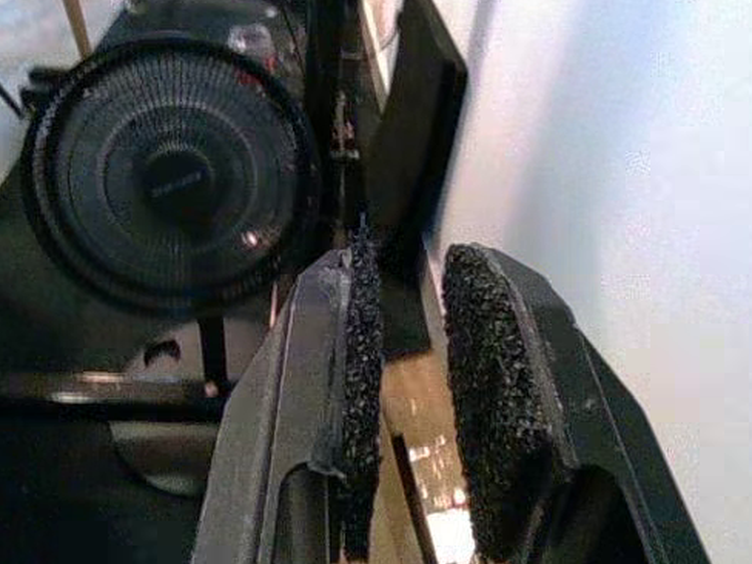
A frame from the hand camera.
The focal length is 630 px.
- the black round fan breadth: 32 cm
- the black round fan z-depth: 72 cm
